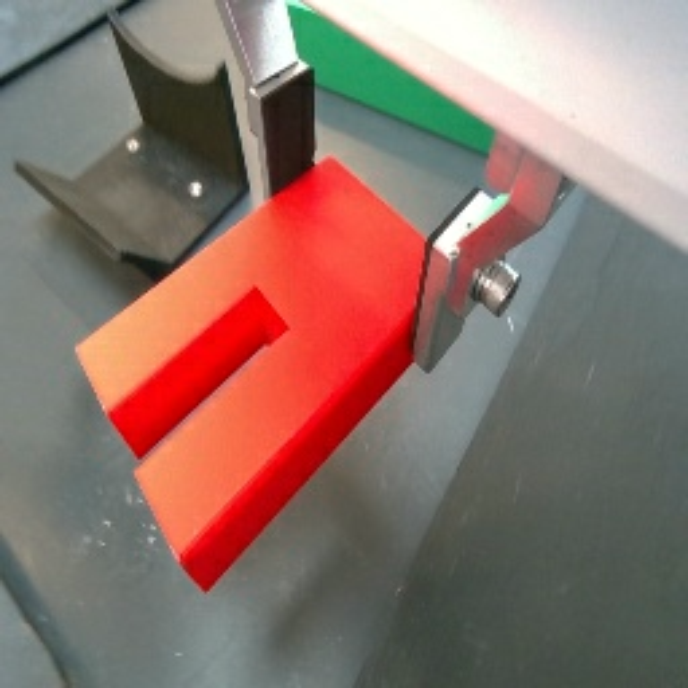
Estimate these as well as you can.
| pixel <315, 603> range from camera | 18.9 cm |
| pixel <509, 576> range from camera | 14.8 cm |
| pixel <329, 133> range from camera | 34.8 cm |
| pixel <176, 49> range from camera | 42.4 cm |
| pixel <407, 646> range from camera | 16.0 cm |
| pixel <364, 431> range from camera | 22.6 cm |
